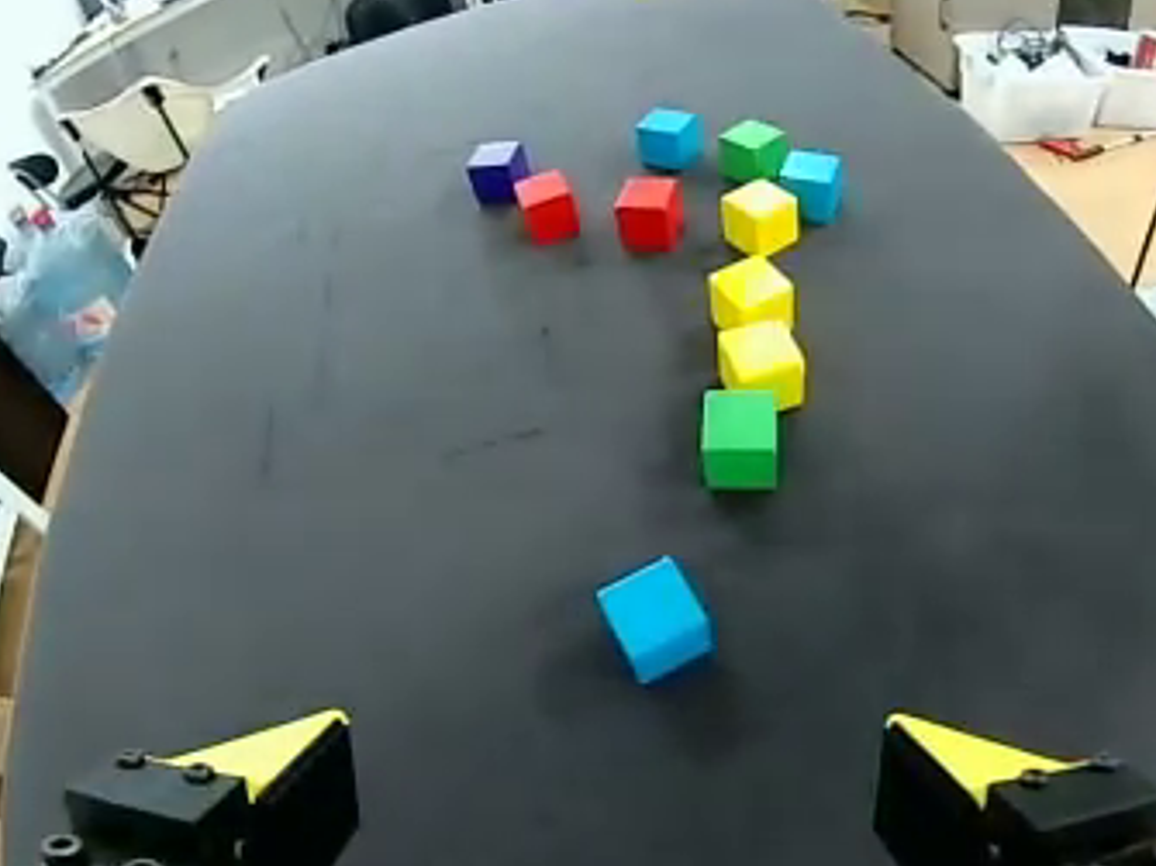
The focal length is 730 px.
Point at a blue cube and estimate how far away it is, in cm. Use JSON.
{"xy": [660, 619], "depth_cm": 24.7}
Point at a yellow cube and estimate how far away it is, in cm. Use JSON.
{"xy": [760, 357], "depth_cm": 30.6}
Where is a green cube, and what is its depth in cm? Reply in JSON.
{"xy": [736, 419], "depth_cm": 29.1}
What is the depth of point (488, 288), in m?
0.412
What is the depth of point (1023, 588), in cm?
25.5
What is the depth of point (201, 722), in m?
0.279
